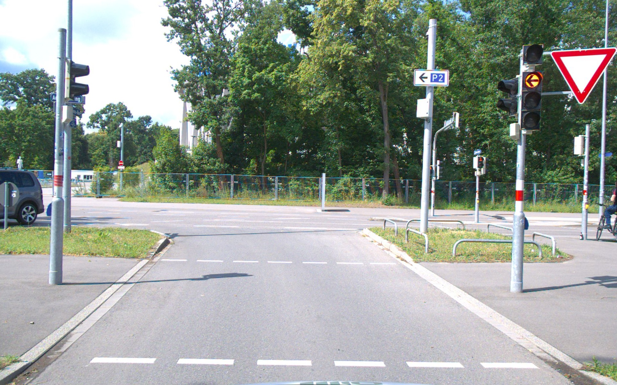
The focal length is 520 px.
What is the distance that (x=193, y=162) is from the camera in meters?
43.0

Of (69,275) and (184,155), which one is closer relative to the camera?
(69,275)

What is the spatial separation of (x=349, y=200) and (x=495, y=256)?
100 feet

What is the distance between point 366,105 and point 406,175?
23.3 ft

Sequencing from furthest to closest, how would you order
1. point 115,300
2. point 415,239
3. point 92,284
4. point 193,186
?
point 193,186 → point 415,239 → point 92,284 → point 115,300

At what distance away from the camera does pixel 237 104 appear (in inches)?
1655

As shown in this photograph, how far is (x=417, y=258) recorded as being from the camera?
10.7 meters

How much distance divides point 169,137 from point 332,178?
14196 millimetres

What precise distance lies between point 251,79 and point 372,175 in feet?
41.2

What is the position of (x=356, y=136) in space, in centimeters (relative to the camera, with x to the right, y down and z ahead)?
(361, -422, 4311)

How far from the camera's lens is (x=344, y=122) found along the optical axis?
42887 millimetres

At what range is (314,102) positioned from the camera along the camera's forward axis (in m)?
41.4

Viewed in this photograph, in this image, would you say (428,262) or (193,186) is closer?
(428,262)

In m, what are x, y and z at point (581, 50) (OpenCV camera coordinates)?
(3.79, -1.87, 7.33)

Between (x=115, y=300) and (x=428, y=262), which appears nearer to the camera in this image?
(x=115, y=300)

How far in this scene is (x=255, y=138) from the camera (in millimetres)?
45082

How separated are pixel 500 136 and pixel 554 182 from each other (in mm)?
5883

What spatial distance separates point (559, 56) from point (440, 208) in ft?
105

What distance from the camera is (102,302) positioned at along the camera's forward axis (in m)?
6.56

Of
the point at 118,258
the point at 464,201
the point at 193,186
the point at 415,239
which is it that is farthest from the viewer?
the point at 193,186

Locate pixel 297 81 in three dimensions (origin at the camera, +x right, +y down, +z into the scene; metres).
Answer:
(-1.35, -8.41, 42.50)

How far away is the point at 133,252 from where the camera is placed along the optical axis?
34.0 feet

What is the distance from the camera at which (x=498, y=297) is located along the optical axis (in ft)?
23.9
